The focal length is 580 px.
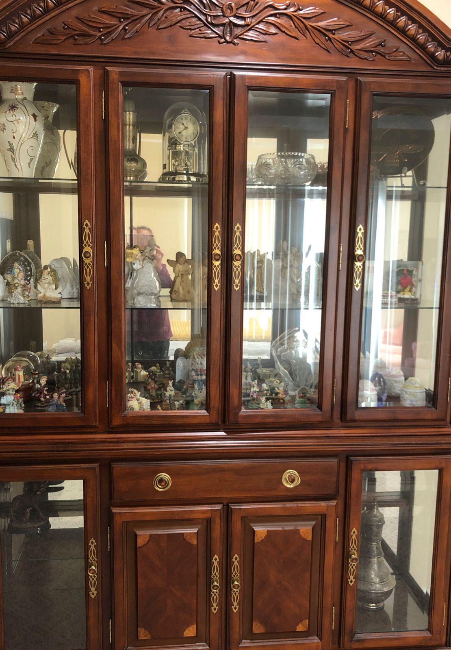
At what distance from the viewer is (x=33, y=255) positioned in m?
1.79

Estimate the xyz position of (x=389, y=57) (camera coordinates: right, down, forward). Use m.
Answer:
(0.50, -0.82, 1.79)

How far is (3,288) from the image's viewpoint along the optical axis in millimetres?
1784

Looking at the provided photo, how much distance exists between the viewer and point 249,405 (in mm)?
1872

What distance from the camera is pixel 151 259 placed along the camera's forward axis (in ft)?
6.04

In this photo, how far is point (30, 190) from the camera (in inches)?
70.1

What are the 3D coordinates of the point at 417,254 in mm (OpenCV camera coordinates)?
(635, -233, 1933)

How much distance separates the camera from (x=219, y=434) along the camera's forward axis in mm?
1835

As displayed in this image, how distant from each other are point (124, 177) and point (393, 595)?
1678 millimetres

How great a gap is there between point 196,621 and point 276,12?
1920 mm

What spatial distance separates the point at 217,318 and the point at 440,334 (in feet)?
2.43

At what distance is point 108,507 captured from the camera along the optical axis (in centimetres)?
183

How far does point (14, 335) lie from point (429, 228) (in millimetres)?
1379

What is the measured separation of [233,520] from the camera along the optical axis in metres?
1.86

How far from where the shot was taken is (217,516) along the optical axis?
185cm

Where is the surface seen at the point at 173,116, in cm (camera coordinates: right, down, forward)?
(-16, -65, 181)

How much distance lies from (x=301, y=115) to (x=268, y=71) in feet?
0.55

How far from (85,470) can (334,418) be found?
0.81 m
